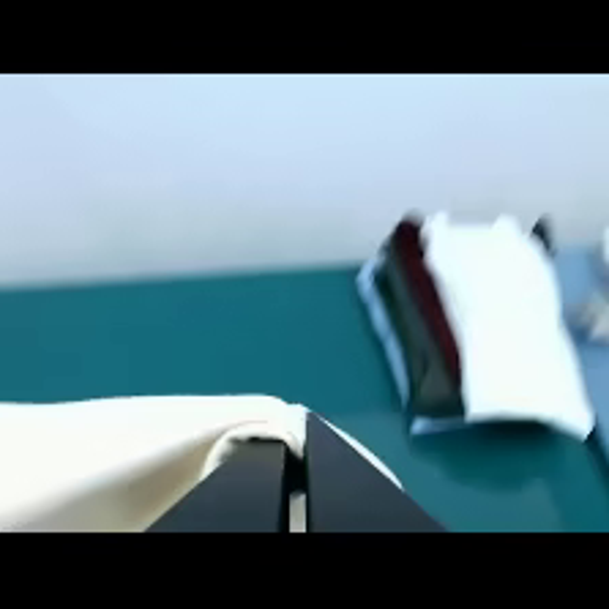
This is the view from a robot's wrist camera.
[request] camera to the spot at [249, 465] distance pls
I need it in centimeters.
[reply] 12.9 centimeters.
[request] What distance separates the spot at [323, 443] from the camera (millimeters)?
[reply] 142 millimeters from the camera.
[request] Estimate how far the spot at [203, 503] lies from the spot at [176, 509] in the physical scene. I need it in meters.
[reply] It's about 0.005 meters.
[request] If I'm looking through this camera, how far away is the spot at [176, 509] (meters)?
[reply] Maybe 0.109 meters.
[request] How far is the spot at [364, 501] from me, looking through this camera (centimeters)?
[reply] I'd say 11.2 centimeters.
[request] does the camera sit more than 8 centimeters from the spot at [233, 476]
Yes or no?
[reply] yes
